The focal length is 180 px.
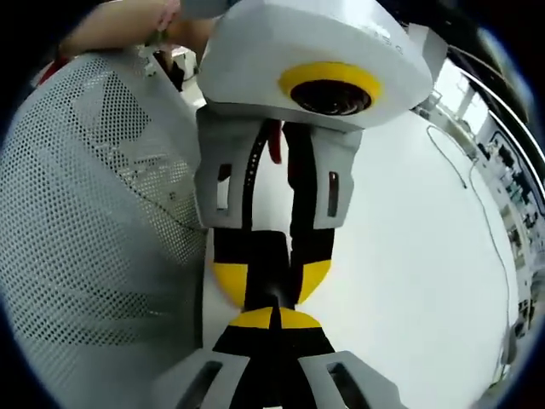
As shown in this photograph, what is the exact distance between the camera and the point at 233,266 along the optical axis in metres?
0.114

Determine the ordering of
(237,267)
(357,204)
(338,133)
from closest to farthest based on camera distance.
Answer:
(338,133), (237,267), (357,204)

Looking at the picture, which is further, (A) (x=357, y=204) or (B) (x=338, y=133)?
(A) (x=357, y=204)

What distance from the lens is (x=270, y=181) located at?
209mm

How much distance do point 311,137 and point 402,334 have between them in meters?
0.207

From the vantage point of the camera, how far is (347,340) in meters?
0.126

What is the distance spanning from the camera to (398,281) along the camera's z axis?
0.156m

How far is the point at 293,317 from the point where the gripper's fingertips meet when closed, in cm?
3.5

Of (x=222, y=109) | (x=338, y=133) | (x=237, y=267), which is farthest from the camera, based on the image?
(x=237, y=267)

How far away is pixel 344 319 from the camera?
0.447ft

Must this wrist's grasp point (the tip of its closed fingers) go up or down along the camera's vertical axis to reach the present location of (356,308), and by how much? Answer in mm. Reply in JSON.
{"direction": "down", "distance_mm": 28}

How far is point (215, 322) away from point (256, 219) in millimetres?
107

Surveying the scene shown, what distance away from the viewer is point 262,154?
0.759 feet

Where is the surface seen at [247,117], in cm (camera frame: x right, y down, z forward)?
(-1.2, -4.8, 7.4)

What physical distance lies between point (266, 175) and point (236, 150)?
0.435ft

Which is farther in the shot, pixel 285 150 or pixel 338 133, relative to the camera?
pixel 285 150

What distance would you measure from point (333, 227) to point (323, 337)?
66 millimetres

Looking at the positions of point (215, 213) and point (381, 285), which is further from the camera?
point (381, 285)

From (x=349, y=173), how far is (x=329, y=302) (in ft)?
0.370

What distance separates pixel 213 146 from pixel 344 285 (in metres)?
0.156

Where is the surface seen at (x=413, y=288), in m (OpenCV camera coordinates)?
(0.165, 0.080, 0.152)

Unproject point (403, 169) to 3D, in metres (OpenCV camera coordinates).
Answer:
(0.243, -0.096, 0.261)

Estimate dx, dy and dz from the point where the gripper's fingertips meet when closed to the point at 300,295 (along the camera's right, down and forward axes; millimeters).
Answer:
(10, 3, 3)

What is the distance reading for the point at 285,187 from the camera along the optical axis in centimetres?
20.7

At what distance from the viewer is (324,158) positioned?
9.0 centimetres

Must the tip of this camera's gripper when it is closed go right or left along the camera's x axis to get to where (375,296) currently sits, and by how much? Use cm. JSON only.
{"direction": "right", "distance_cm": 9.3}

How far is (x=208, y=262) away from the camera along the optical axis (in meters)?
0.155
